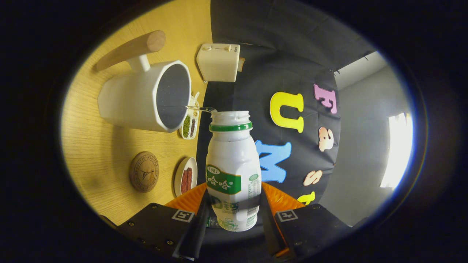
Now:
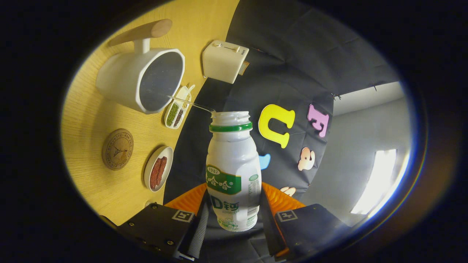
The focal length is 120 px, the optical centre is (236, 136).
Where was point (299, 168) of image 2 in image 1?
[321, 149]
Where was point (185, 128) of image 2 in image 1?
[201, 135]
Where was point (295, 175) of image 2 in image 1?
[318, 157]
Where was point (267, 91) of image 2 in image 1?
[269, 81]
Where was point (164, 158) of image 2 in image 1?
[189, 169]
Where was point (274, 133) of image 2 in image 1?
[288, 120]
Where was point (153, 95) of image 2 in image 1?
[167, 111]
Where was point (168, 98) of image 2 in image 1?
[184, 111]
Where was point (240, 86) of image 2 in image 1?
[242, 82]
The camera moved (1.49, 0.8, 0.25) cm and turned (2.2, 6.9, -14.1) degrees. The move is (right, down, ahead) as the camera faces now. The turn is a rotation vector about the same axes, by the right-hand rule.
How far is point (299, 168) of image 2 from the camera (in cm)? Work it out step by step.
Match in image 1: (321, 149)
Lens distortion: too large to triangulate
Depth ≈ 68.5 cm
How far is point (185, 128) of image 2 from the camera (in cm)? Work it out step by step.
Match in image 1: (201, 135)
Lens distortion: small
Corrected for the turn = (201, 135) rotated by (-2.2, -6.9, 14.1) degrees = (186, 129)
Parallax in x = 186 - 185 = 1 px, too small to triangulate
Depth ≈ 54.2 cm
